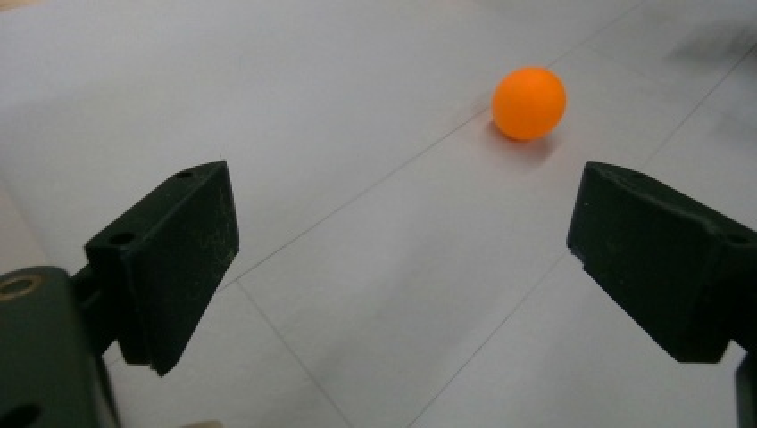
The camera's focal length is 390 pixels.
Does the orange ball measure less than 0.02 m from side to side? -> No
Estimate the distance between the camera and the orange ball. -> 0.205 m
